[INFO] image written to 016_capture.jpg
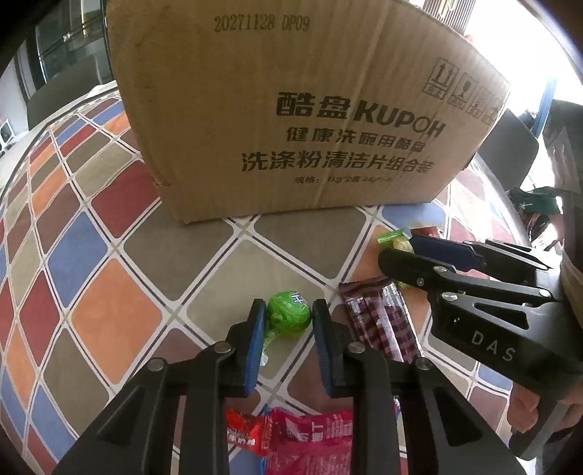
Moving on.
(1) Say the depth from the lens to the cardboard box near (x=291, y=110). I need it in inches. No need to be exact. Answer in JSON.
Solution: {"value_in": 3}
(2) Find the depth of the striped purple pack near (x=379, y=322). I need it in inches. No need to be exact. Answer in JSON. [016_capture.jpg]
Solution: {"value_in": 5}
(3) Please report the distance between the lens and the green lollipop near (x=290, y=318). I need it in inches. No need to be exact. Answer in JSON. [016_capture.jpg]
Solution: {"value_in": 4}
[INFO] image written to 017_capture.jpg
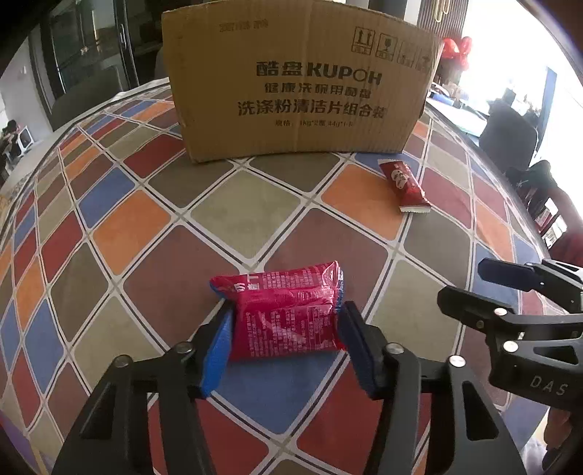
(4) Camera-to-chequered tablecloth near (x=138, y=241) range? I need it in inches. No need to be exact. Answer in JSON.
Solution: {"value_in": 6}
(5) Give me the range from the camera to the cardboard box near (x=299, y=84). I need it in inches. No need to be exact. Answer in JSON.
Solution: {"value_in": 6}
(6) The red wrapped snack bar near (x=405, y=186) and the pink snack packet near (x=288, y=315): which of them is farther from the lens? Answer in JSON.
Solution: {"value": "red wrapped snack bar"}
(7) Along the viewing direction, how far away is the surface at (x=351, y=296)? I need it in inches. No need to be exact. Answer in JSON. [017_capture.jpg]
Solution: {"value_in": 5}
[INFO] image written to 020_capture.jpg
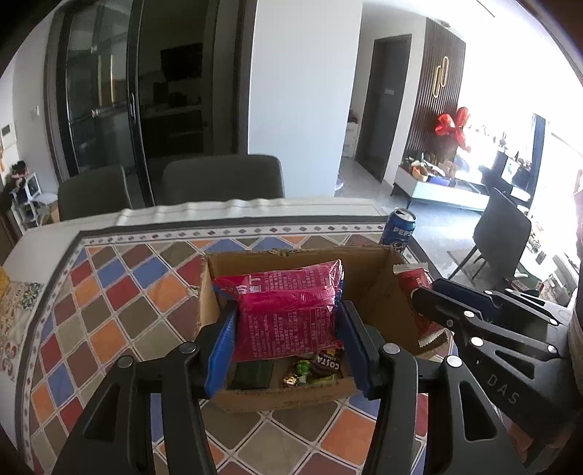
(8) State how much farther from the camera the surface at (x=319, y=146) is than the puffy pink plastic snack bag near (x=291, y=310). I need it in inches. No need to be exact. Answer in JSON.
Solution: {"value_in": 47}
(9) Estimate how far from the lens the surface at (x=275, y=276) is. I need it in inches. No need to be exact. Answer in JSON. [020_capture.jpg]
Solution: {"value_in": 5}
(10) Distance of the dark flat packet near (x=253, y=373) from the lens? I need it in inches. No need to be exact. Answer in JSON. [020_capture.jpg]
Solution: {"value_in": 10}
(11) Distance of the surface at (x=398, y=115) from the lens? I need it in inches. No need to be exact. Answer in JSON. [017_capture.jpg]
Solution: {"value_in": 7}
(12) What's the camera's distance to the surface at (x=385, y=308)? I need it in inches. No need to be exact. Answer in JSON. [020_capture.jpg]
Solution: {"value_in": 11}
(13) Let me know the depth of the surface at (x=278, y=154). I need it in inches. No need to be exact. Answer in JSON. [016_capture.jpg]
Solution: {"value_in": 4}
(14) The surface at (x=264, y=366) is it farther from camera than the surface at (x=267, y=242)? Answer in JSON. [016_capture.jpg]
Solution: {"value": false}
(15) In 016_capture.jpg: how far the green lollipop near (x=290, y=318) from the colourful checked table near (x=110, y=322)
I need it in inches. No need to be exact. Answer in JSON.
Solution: {"value_in": 5}
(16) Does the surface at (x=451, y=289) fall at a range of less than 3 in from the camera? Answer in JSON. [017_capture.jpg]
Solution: {"value": false}
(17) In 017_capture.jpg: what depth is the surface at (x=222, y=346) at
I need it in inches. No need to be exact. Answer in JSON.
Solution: {"value_in": 3}
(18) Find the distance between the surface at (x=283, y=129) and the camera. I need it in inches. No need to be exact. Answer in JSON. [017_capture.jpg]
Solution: {"value_in": 7}
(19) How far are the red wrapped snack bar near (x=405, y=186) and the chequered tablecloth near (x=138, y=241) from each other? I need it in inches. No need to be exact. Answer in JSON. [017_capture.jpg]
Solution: {"value_in": 9}
